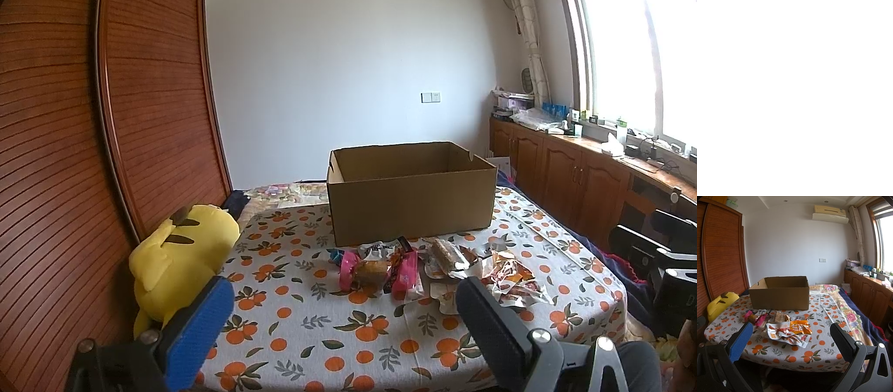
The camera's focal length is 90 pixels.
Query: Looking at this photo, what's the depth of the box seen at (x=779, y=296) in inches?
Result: approx. 17.2 inches
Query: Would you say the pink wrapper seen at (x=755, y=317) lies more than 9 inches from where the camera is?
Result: yes
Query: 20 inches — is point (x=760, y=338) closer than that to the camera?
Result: yes
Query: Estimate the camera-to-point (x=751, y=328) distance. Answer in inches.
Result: approx. 4.0 inches
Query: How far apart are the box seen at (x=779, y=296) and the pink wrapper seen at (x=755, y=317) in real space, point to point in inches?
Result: approx. 5.8 inches
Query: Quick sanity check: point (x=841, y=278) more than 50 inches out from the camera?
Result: yes
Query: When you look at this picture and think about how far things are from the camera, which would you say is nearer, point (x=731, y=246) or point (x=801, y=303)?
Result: point (x=801, y=303)
